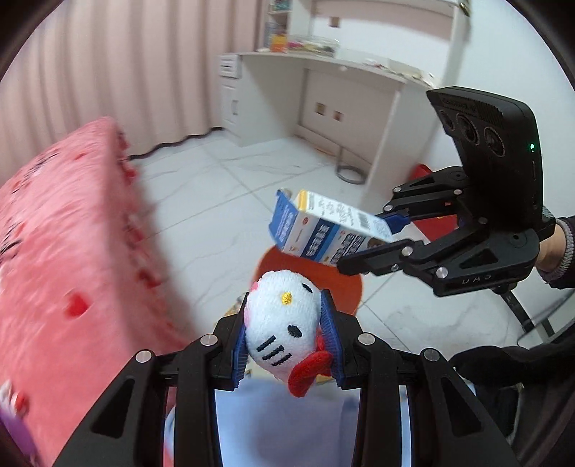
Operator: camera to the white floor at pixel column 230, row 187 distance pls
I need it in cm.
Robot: 115.9 centimeters
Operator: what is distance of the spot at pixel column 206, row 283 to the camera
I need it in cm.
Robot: 78.1 centimeters
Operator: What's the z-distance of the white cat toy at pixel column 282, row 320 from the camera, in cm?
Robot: 8.8 centimeters
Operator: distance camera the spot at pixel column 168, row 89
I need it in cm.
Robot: 111.1 centimeters
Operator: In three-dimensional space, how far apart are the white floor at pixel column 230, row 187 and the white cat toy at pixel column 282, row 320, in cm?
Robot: 116.9 centimeters
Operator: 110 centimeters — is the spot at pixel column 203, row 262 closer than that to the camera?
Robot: yes
